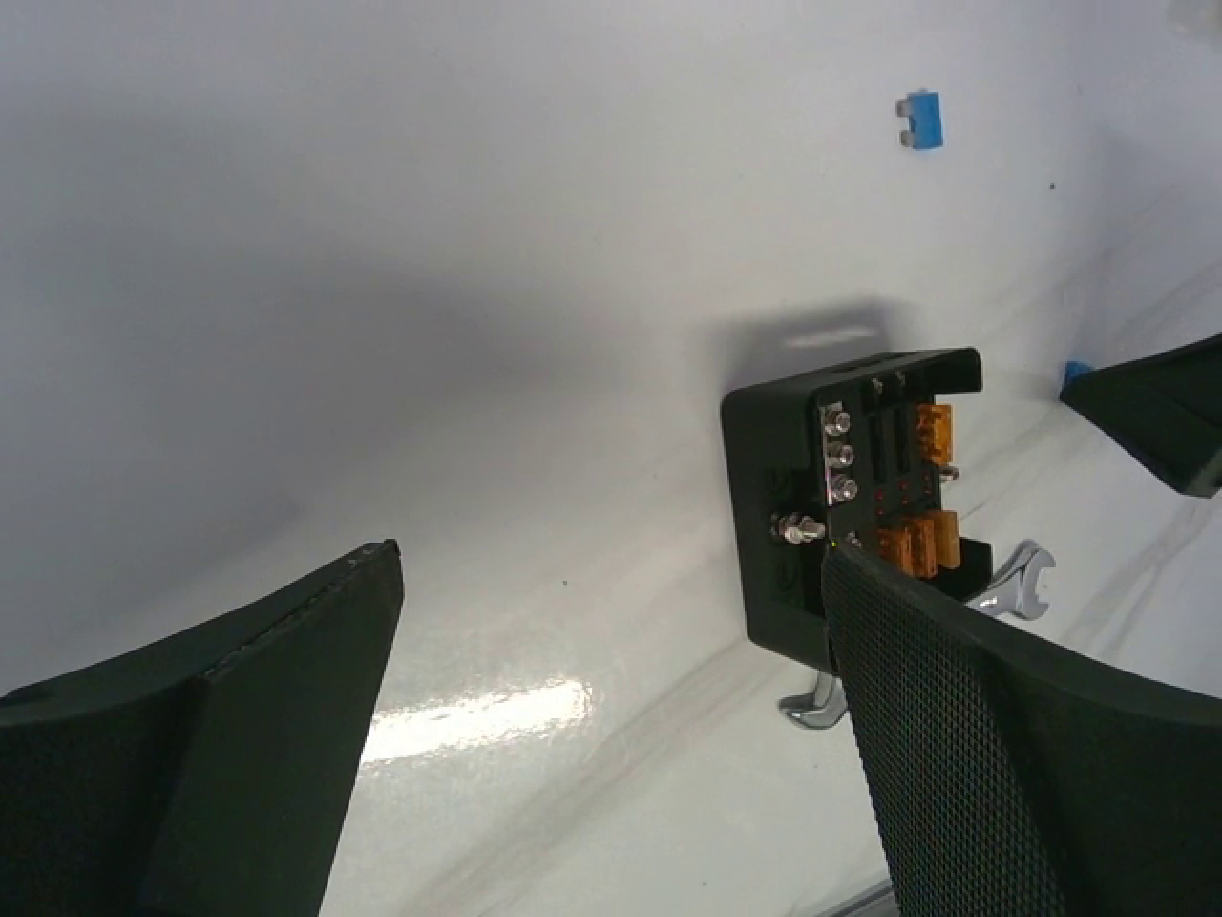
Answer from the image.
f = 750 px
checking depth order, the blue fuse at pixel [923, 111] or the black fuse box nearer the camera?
the black fuse box
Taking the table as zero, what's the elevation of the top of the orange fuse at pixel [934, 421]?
0.032 meters
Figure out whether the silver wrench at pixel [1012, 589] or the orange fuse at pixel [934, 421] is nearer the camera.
the orange fuse
